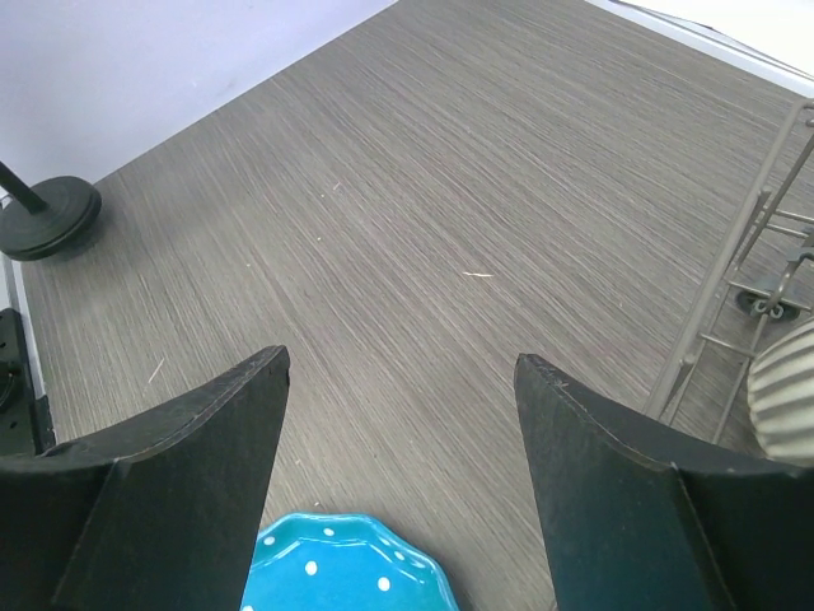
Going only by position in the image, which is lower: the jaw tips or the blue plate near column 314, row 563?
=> The blue plate near column 314, row 563
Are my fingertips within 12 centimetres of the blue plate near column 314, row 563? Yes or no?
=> No
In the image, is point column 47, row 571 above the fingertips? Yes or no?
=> No
